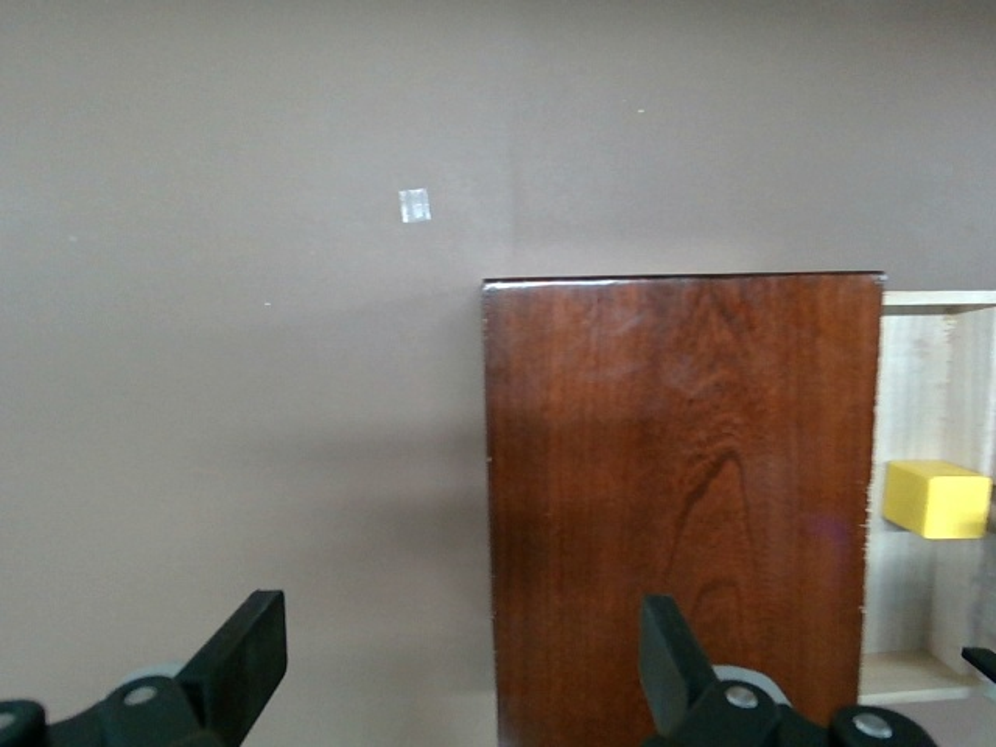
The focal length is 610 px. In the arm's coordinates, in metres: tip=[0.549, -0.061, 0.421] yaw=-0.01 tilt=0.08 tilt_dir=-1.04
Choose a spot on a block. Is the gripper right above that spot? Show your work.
Block: pixel (936, 498)
Where the gripper would land: (473, 375)
Error right in the image ≈ 0.348 m
Error up in the image ≈ -0.080 m
Image right, in the arm's axes = (cos(yaw), sin(yaw)) = (cos(-0.01), sin(-0.01)) = (1.000, -0.010)
Image up, in the arm's axes = (-sin(yaw), cos(yaw)) = (0.010, 1.000)
Move = error right × image right + error up × image up = 0.348 × (1.000, -0.010) + (-0.080) × (0.010, 1.000) = (0.347, -0.083) m
New position = tip + move = (0.549, -0.061) + (0.347, -0.083) = (0.896, -0.144) m
Length of the move = √(0.347² + (-0.083)²) = 0.357 m
Lined up (within 0.02 m)? 0.357 ≥ 0.02, so no
